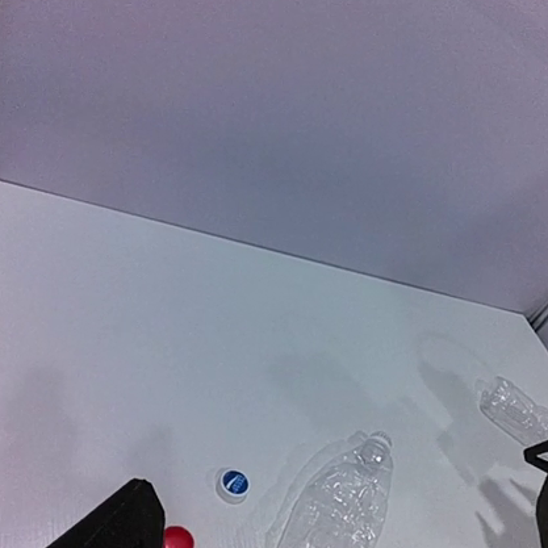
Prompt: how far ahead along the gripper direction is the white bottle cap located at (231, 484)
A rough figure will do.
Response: About 20 centimetres

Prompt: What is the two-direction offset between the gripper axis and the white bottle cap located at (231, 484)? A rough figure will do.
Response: 10 centimetres to the left / 27 centimetres down

